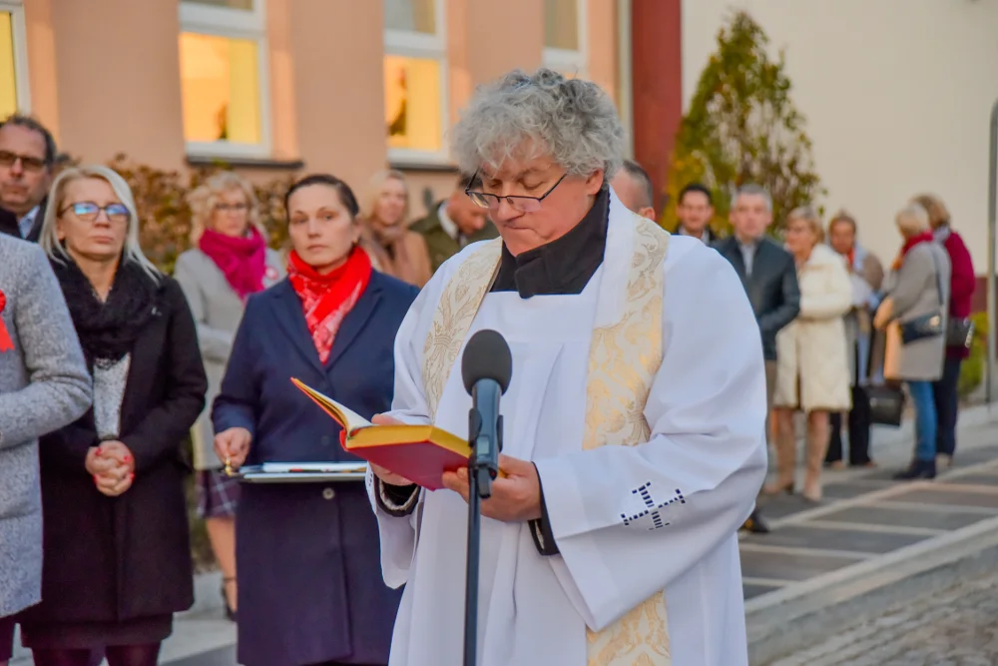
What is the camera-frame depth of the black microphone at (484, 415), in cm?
248.4
